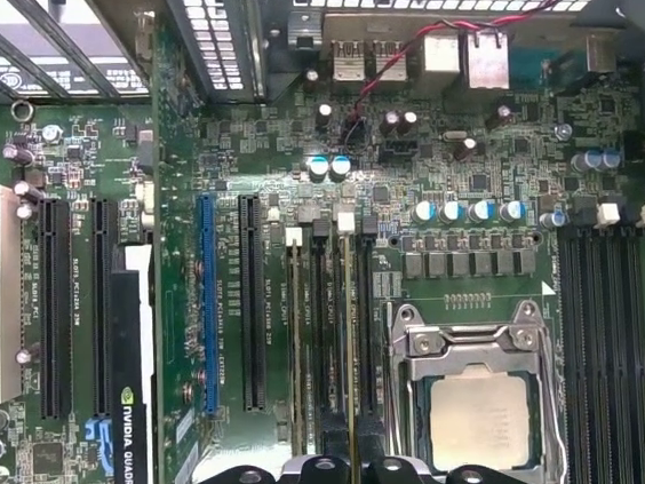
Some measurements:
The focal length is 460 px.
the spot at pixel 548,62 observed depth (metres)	0.208
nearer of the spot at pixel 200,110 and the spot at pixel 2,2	spot at pixel 2,2
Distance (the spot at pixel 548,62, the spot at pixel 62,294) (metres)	0.236
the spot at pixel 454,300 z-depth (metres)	0.201
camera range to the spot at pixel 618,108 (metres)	0.217
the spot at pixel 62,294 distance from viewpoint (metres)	0.187
